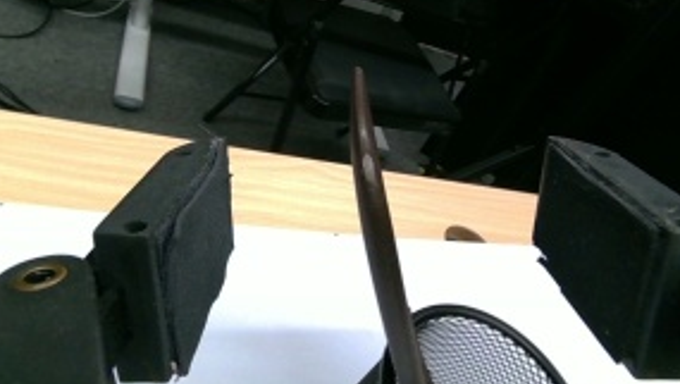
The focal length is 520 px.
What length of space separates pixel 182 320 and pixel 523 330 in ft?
1.130

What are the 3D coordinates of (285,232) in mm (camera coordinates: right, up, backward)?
(-36, -27, -347)

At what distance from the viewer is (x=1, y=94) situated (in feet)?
3.853

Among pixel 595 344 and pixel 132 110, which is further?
pixel 132 110

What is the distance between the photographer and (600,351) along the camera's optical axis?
39.7 centimetres

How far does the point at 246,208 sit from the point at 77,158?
11.4 cm

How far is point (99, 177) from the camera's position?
0.331 metres

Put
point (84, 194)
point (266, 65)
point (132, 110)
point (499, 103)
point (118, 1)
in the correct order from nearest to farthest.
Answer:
1. point (84, 194)
2. point (266, 65)
3. point (132, 110)
4. point (499, 103)
5. point (118, 1)

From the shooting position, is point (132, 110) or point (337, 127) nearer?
point (132, 110)

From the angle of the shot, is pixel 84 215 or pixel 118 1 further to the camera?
pixel 118 1

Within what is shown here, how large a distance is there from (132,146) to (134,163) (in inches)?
0.76

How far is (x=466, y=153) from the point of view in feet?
5.018

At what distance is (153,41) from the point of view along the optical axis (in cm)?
156.3

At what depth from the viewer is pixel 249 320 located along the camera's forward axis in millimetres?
290

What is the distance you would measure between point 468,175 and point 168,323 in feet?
4.577

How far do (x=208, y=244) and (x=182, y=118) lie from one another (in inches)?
53.48

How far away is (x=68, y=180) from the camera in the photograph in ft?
1.054

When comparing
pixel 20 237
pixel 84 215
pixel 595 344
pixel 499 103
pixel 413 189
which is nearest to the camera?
pixel 20 237

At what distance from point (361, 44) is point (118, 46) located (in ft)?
2.494

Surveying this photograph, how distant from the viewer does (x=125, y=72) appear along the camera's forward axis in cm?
134.5

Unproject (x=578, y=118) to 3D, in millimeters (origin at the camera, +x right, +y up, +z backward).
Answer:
(616, 191, -1311)

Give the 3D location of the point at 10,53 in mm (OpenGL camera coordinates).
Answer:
(-810, 342, -1275)

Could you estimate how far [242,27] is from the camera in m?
1.848
